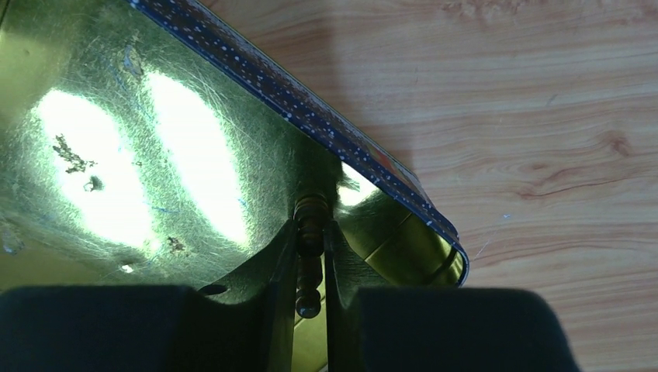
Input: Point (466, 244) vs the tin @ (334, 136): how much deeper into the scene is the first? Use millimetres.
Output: 82
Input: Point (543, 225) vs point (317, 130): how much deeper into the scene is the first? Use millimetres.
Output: 85
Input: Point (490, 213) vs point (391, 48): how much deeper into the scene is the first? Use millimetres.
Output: 38
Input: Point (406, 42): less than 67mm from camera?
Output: no
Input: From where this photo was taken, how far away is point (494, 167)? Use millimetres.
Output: 154
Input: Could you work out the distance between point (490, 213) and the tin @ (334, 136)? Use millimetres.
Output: 112
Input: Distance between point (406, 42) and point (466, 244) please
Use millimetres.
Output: 107
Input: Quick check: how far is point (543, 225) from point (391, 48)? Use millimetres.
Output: 122
